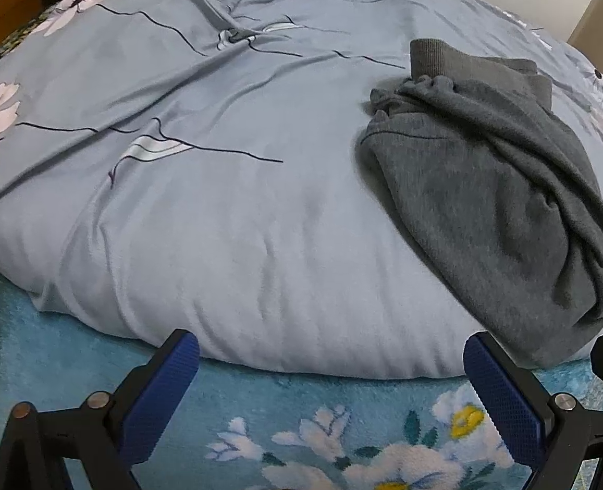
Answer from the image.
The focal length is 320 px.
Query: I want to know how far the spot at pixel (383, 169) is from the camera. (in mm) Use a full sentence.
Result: Seen from the camera, the spot at pixel (383, 169) lies at a depth of 207 mm.
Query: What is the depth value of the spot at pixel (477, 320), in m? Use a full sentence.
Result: Seen from the camera, the spot at pixel (477, 320) lies at a depth of 0.174 m.
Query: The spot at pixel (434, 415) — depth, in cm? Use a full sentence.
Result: In this image, the depth of the spot at pixel (434, 415) is roughly 18.2 cm.
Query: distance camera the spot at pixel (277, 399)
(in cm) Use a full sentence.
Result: From the lens, the spot at pixel (277, 399) is about 18.1 cm away.
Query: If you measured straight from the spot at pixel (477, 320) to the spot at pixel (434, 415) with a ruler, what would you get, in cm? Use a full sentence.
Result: Measured point to point, the spot at pixel (477, 320) and the spot at pixel (434, 415) are 7.2 cm apart.
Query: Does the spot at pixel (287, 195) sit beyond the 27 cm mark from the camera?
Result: No
